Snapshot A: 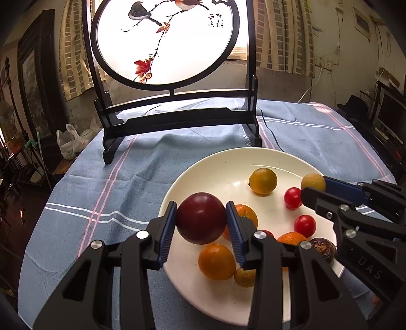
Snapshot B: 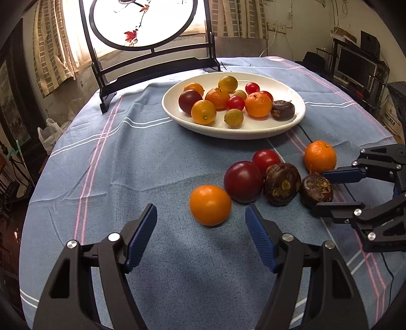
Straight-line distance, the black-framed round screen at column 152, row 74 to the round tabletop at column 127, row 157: 0.32 m.
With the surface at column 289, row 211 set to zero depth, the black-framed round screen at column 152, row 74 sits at 0.25 m.
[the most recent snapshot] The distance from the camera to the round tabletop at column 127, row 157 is 0.20 m.
